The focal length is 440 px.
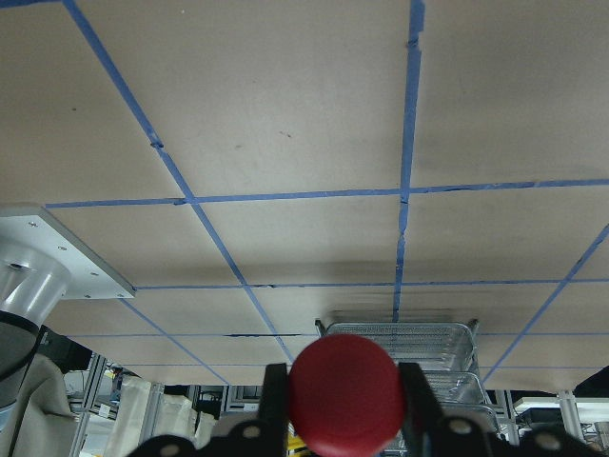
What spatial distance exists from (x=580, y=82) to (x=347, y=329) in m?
0.566

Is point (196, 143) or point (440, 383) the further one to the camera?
point (440, 383)

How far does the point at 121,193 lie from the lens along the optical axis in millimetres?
500

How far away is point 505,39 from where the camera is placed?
0.315 m

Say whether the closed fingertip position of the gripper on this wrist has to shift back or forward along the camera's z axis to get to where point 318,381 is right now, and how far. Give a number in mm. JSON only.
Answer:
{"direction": "back", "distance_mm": 21}

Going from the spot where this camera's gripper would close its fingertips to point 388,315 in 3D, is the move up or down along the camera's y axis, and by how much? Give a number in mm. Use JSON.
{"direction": "down", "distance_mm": 94}

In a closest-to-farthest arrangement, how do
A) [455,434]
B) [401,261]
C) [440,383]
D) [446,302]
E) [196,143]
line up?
[455,434] < [196,143] < [401,261] < [446,302] < [440,383]

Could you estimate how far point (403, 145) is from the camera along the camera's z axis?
1.355 ft

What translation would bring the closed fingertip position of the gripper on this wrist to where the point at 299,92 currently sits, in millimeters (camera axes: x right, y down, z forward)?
(-19, -171, 205)

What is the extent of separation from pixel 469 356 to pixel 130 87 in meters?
0.704

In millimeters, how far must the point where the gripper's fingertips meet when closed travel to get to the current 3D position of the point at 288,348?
849

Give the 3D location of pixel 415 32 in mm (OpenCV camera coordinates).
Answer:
(77, -141, 315)

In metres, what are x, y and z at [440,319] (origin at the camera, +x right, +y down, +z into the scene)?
(0.238, 0.160, 0.791)

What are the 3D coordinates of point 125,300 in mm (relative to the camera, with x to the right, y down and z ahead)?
(-321, 124, 778)

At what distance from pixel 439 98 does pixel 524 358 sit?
79.9 centimetres

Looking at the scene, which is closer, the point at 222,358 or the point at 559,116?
the point at 559,116

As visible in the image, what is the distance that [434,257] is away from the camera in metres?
0.595

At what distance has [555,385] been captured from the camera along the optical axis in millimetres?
1149

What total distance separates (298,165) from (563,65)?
23.9 centimetres

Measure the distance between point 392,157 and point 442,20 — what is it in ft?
0.473

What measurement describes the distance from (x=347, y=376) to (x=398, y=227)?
0.411 meters

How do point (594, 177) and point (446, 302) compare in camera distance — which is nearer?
point (594, 177)

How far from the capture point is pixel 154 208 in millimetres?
522

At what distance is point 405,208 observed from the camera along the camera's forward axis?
1.645ft

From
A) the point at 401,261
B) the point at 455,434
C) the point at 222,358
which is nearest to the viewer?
the point at 455,434

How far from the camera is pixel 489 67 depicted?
0.336m

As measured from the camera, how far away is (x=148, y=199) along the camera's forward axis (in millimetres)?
507
